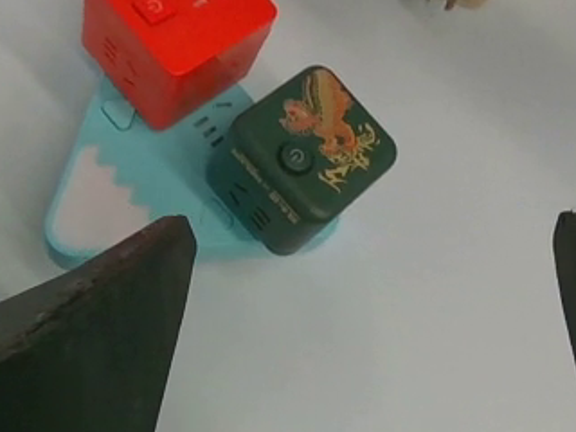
(1) Suppose the right side of the image were blacked out. Would the red cube socket at (179, 22) be hidden?
Solution: no
(2) Camera's view: is rightward or leftward the way to push the dark green cube socket at (303, 153) so it ends up touching the red cube socket at (179, 22)?
Solution: leftward
